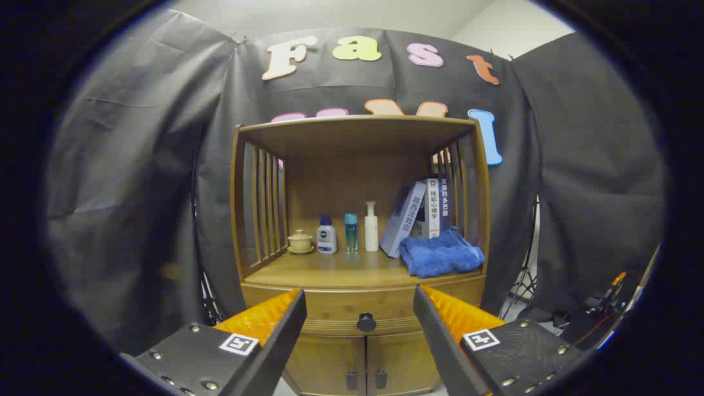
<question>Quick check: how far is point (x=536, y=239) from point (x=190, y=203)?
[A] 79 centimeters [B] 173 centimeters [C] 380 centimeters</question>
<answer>[B] 173 centimeters</answer>
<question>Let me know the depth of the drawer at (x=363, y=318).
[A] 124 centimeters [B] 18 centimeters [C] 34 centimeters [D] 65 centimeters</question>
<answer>[C] 34 centimeters</answer>
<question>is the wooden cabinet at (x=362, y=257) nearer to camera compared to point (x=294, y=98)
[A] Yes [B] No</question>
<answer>[A] Yes</answer>
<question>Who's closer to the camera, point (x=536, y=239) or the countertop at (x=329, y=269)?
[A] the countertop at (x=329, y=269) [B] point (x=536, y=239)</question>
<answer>[A] the countertop at (x=329, y=269)</answer>
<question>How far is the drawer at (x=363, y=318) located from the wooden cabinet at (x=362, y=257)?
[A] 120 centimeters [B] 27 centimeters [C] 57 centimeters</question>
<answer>[B] 27 centimeters</answer>
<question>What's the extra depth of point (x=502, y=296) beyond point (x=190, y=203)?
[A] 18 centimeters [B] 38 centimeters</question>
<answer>[A] 18 centimeters</answer>
